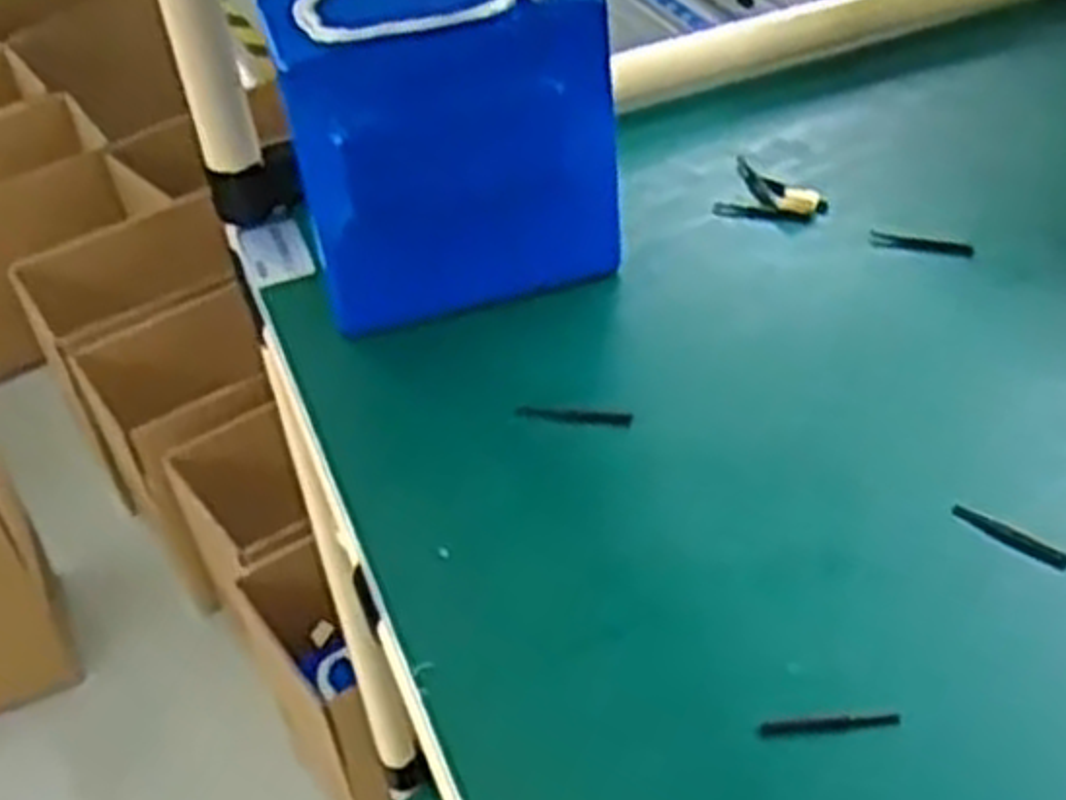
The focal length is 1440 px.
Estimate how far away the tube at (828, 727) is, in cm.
52.4
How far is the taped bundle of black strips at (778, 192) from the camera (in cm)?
74.8
